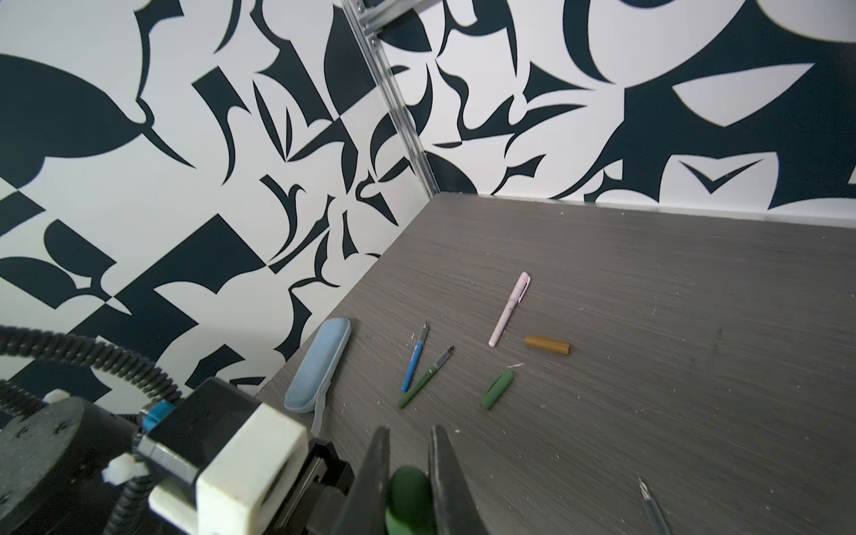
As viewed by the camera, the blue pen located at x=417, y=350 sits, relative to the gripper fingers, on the right.
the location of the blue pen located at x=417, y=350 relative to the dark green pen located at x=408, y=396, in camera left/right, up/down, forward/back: 0.6 in right, 2.2 in up and 1.8 in forward
